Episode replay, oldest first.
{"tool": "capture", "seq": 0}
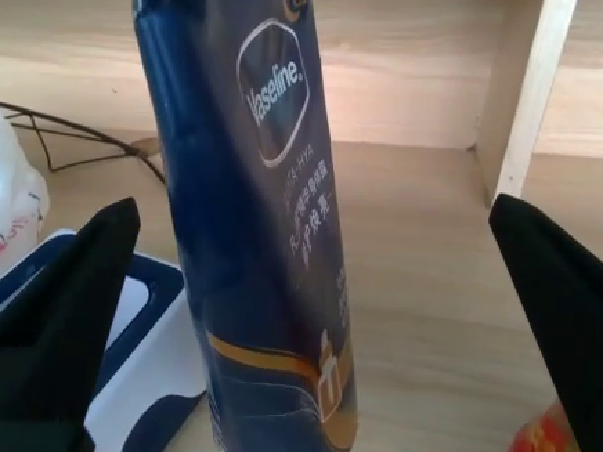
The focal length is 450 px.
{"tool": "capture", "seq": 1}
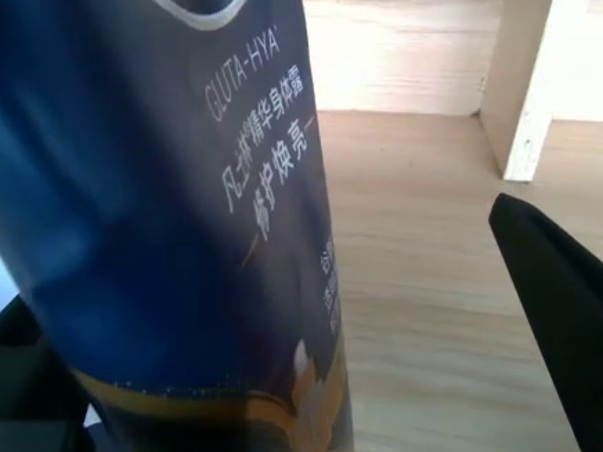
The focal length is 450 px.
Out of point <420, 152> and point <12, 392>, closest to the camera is point <12, 392>.
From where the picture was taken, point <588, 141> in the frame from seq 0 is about 35.8 cm away.
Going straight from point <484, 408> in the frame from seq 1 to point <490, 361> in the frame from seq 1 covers 2.2 cm.
